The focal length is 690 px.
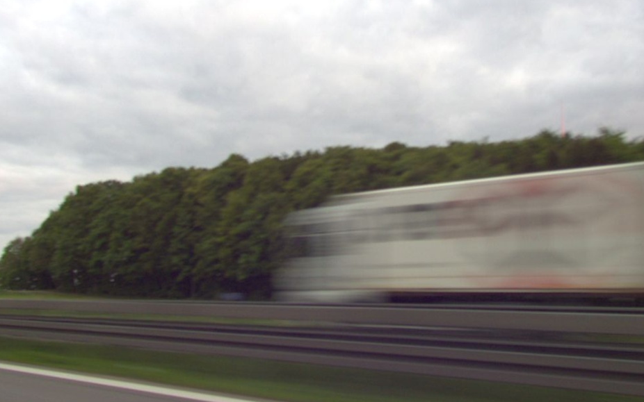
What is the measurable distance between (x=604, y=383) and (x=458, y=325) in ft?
5.65

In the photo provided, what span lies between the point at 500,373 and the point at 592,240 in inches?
348

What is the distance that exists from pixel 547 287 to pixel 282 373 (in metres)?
7.93

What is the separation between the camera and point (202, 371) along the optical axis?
34.7 feet

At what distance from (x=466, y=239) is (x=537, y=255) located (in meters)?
1.80

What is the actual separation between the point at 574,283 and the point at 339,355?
8.42 m

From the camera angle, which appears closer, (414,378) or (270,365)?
(414,378)

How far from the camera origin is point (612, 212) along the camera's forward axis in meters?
14.7

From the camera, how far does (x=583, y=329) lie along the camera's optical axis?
263 inches

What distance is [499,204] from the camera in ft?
53.5

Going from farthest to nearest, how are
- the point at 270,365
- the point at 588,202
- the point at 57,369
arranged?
1. the point at 588,202
2. the point at 57,369
3. the point at 270,365

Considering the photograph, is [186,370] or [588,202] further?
[588,202]

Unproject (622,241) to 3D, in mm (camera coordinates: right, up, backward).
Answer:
(6181, -839, -14375)

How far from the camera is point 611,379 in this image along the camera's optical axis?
6338 mm

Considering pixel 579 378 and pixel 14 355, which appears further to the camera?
pixel 14 355

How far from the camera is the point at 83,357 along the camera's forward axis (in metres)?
12.7

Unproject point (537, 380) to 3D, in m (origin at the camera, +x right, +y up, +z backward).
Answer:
(2.12, -1.71, -6.70)

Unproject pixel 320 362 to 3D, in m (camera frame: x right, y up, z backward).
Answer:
(-0.02, -1.94, -8.43)

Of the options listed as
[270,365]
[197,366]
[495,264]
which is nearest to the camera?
[270,365]

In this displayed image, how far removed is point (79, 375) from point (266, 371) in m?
3.11

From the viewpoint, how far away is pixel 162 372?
10.3 metres

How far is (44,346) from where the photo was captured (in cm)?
1417

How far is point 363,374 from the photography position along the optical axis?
8.49m
